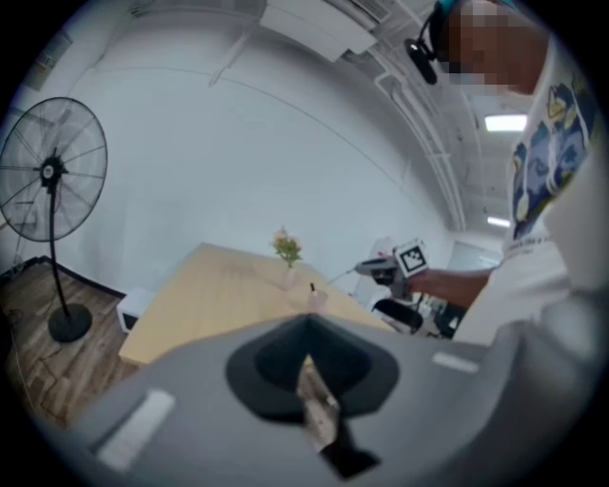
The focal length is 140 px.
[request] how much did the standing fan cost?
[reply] i can't tell the fan's price from a photo.
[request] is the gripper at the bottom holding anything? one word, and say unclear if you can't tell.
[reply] unclear
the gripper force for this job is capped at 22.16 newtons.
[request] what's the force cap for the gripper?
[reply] 22.16 newtons
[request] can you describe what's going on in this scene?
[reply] a person in a patterned white top stands on the right, holding a handheld device with a black and white square marker on it. there's a light wooden table with some flowers on it against a plain white wall. a big black standing fan is off to the left on a wood-look floor.
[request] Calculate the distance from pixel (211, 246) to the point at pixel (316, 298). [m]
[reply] 0.867 meters.
